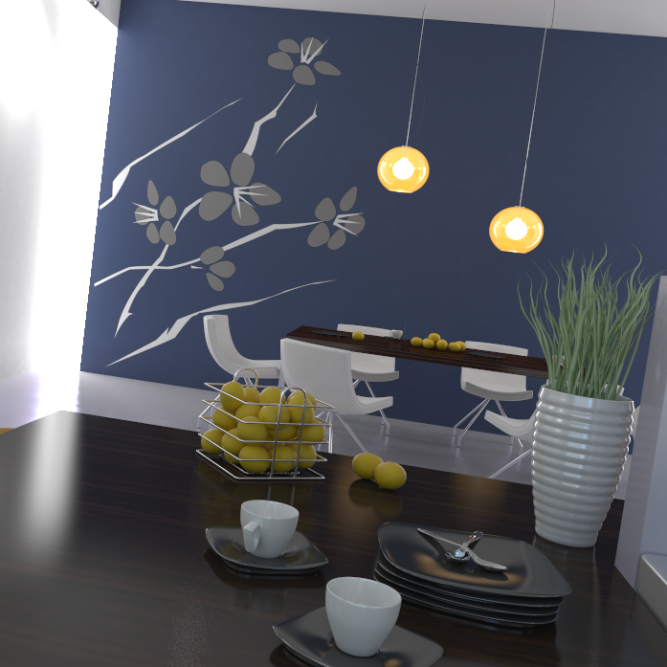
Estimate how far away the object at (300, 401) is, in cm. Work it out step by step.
Endpoints: (288, 397), (317, 404)
Real span: about 5.8 cm
Apparent span = sqrt((317 - 288)^2 + (404 - 397)^2) = 30 px
Focal length: about 850 px
Distance from the camera = focal length * real span / apparent span = 850 * 5.8 / 30 = 164.3 cm
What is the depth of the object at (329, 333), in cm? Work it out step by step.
Endpoints: (312, 331), (349, 335)
Real span: about 26.9 cm
Apparent span = sqrt((349 - 312)^2 + (335 - 331)^2) = 37 px
Distance from the camera = focal length * real span / apparent span = 850 * 26.9 / 37 = 618.0 cm
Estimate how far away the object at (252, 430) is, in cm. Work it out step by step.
Endpoints: (237, 429), (266, 429)
Real span: about 5.3 cm
Apparent span = 266 - 237 = 29 px
Distance from the camera = focal length * real span / apparent span = 850 * 5.3 / 29 = 155.3 cm
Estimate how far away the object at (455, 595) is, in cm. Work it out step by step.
Endpoints: (373, 572), (558, 604)
Real span: about 24.6 cm
Apparent span = sqrt((558 - 373)^2 + (604 - 572)^2) = 188 px
Distance from the camera = focal length * real span / apparent span = 850 * 24.6 / 188 = 111.2 cm
